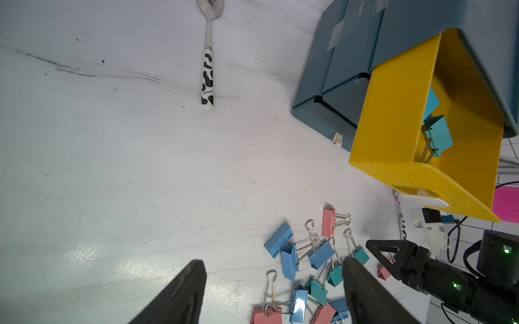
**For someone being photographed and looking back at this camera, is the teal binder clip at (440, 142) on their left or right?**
left

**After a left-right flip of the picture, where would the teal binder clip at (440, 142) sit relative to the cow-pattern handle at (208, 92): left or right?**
left

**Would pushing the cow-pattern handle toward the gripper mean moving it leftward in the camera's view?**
no

